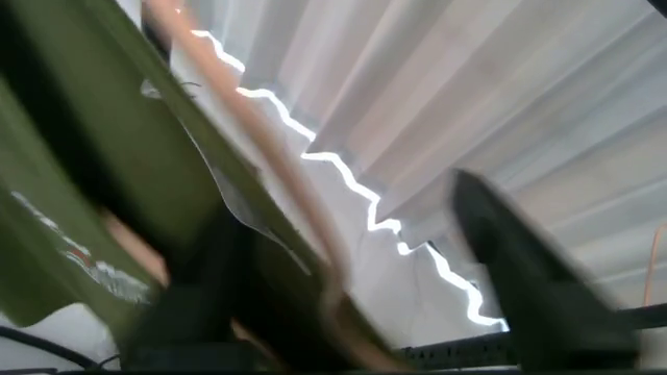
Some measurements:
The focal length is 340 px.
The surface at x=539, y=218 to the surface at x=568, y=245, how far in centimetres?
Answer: ~13.0 centimetres
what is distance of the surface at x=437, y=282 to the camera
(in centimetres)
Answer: ~141.6 centimetres
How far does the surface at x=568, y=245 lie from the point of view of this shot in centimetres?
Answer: ~106.0 centimetres
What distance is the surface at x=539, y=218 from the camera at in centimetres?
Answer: ~106.0 centimetres
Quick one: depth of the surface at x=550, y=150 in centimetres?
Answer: ~91.9 centimetres
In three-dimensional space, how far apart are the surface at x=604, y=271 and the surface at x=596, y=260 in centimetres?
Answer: ~4.3 centimetres
